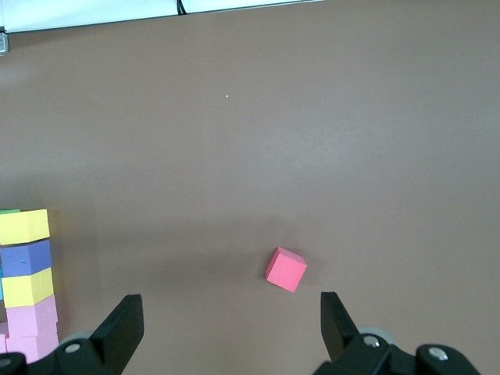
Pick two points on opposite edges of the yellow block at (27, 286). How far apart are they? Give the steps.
Physical size ≈ 6.1 cm
Edge pixels: (25, 276), (31, 305)
Apparent size = √((31 − 25)² + (305 − 276)²) = 30 px
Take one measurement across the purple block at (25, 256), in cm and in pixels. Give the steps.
Physical size ≈ 6.3 cm
Edge pixels: (23, 244), (29, 275)
Apparent size = √((29 − 23)² + (275 − 244)²) = 32 px
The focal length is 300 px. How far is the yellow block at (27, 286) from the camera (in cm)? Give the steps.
Depth = focal length × physical size / apparent size = 300 × 6.1 / 30 = 61.0 cm
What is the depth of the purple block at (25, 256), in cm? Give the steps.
Depth = focal length × physical size / apparent size = 300 × 6.3 / 32 = 59.1 cm
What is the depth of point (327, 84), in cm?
62.5
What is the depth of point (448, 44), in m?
0.610
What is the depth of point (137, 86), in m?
0.643
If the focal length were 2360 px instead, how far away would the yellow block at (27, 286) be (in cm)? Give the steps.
Depth = focal length × physical size / apparent size = 2360 × 6.1 / 30 = 479.9 cm
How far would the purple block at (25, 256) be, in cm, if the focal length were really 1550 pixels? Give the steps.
Depth = focal length × physical size / apparent size = 1550 × 6.3 / 32 = 305.2 cm
